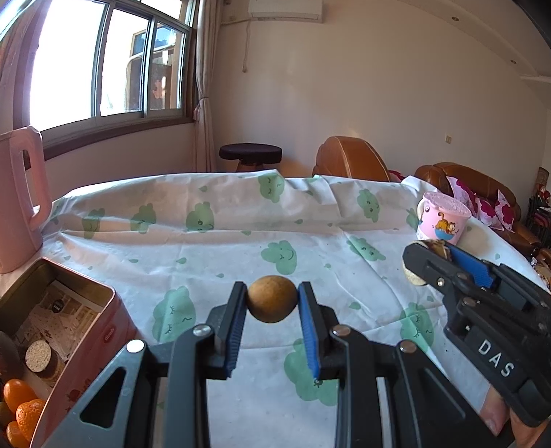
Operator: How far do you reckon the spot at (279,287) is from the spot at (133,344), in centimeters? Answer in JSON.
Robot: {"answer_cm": 7.3}
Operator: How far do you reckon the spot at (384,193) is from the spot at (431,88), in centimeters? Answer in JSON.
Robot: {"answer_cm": 258.7}
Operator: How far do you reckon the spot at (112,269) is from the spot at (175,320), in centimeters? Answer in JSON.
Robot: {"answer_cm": 11.7}
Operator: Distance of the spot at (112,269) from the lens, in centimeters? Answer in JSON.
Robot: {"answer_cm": 21.0}
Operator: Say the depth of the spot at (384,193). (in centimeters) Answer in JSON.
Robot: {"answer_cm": 39.0}
